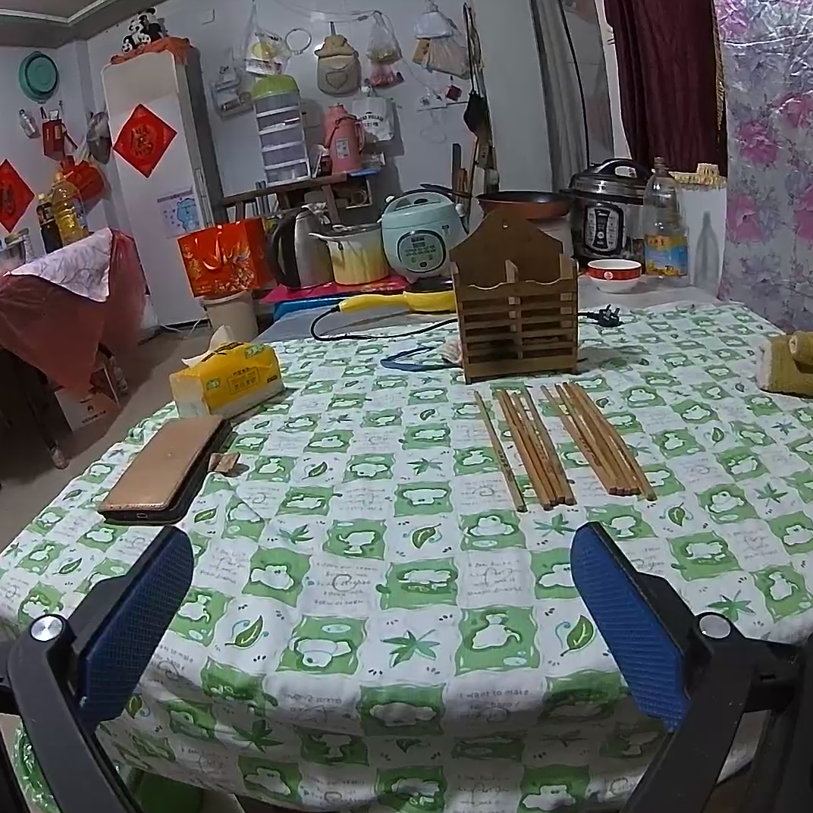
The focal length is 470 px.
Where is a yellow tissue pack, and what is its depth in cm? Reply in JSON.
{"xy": [236, 376], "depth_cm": 54.1}
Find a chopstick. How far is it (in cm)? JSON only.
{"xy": [502, 462], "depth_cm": 38.5}
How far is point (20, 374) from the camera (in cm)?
146.9
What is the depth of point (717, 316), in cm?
64.7
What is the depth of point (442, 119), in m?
2.29
